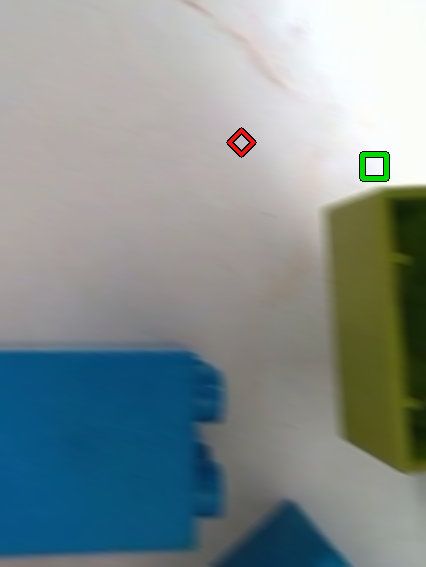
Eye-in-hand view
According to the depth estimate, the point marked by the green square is 14.4 cm from the camera.
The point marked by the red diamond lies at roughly 14.1 cm from the camera.
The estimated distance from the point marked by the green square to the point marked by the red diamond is 2.9 cm.
